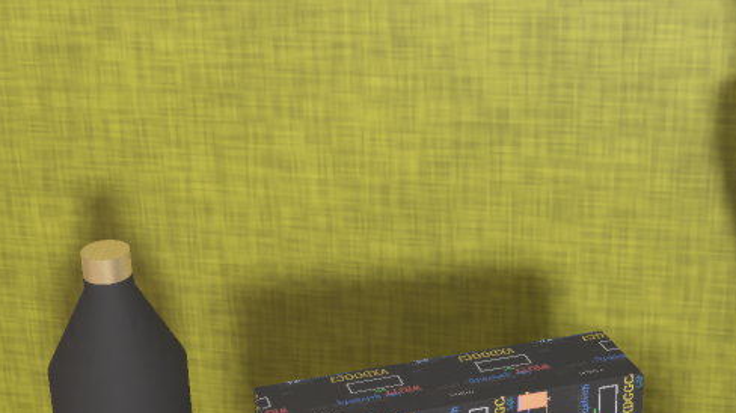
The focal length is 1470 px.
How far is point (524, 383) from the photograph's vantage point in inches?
31.29

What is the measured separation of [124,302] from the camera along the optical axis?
34.94 inches

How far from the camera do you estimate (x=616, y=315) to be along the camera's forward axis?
43.42 inches

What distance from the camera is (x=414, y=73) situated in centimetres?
105.9

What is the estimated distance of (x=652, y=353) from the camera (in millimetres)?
1109

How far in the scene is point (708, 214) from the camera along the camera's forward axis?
1057 millimetres

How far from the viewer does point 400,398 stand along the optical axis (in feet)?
2.571

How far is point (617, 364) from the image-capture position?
2.663ft
